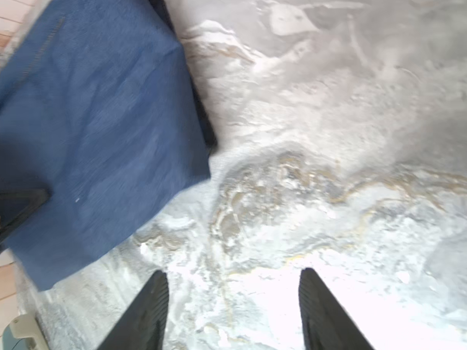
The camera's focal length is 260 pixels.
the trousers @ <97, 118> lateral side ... left
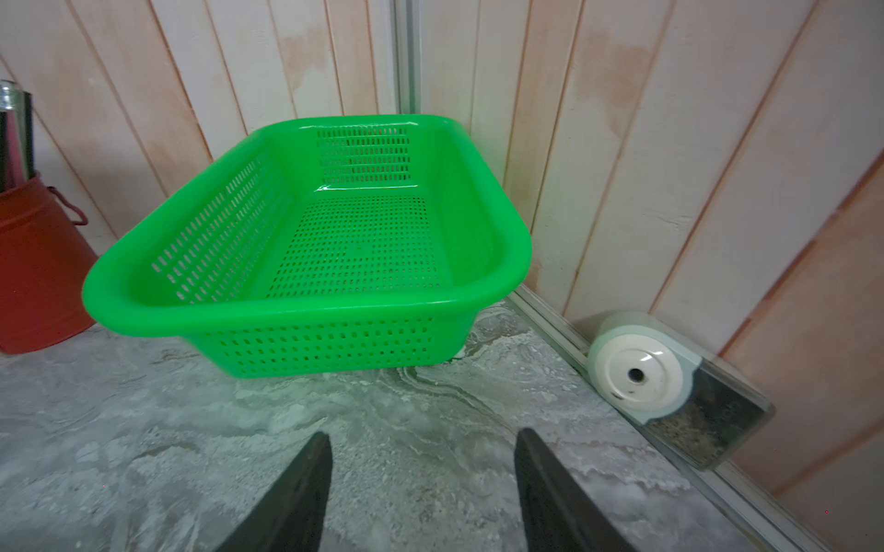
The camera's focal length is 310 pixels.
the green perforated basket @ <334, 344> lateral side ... left
